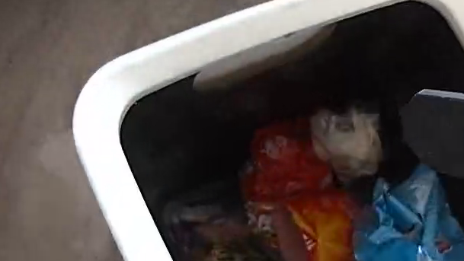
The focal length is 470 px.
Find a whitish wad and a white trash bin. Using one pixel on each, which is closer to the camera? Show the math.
Whitish wad: at (348, 137), depth ≈ 34.6 cm
White trash bin: at (112, 95), depth ≈ 17.4 cm
Comparison: 17.4 < 34.6
Answer: white trash bin
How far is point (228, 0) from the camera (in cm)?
52.3
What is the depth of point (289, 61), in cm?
23.7
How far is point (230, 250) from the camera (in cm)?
39.2
